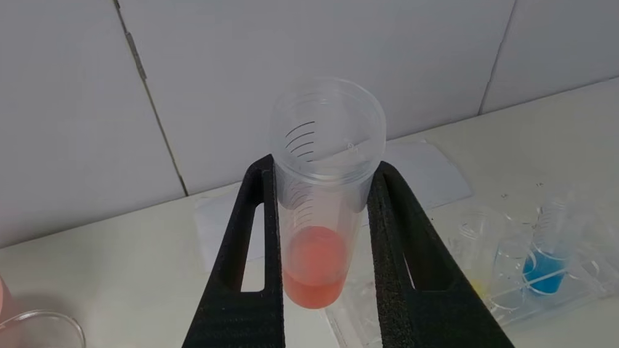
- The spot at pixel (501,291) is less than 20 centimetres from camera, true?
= Nope.
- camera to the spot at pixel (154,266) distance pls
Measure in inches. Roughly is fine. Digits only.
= 16
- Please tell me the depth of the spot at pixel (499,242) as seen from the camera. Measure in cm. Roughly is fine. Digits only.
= 39
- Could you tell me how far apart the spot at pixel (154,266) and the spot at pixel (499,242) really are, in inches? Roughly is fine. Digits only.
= 14
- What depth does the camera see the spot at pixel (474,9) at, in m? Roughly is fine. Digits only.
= 0.43
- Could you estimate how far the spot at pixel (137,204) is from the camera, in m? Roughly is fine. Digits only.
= 0.45
